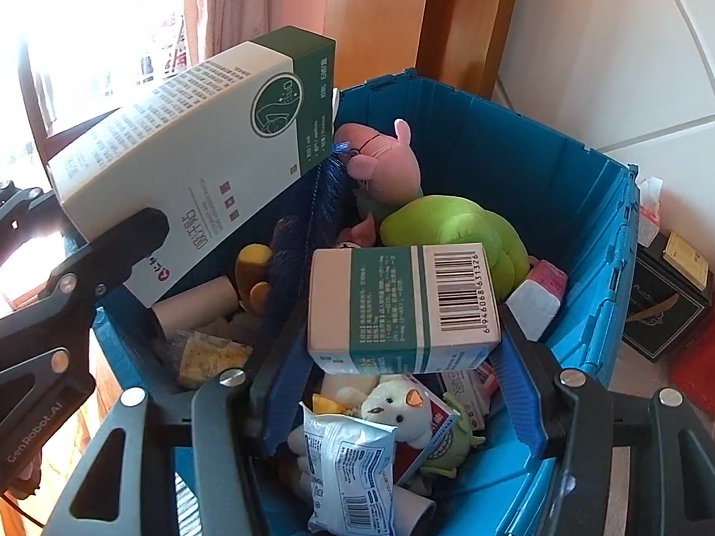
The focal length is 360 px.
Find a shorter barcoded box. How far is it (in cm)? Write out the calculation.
Location: (405, 306)
Edges: (308, 314), (496, 306)
Apparent size = sqrt((496 - 308)^2 + (314 - 306)^2) = 188 px
Real size ≈ 5.7 cm
Distance from the camera = focal length * real size / apparent size = 360 * 5.7 / 188 = 10.9 cm
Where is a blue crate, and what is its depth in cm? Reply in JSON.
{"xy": [567, 197], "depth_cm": 51.1}
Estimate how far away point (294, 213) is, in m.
0.359
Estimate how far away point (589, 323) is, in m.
0.222
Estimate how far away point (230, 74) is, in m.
0.124
